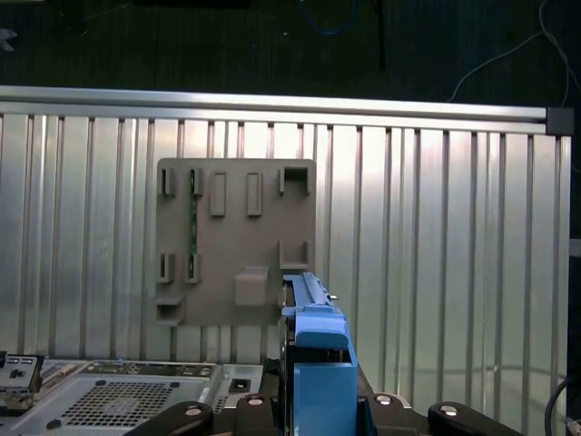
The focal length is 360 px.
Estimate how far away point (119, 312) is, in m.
0.469
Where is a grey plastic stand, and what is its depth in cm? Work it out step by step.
Position in the image: (237, 217)
Opposite edges: (236, 159), (236, 324)
Span in pixels = 324 − 159 = 165 px
Real span ≈ 21.5 cm
Distance = focal length × real span ÷ span in pixels = 360 × 21.5 ÷ 165 = 46.9 cm
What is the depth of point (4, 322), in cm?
46.3
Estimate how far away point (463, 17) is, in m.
1.331
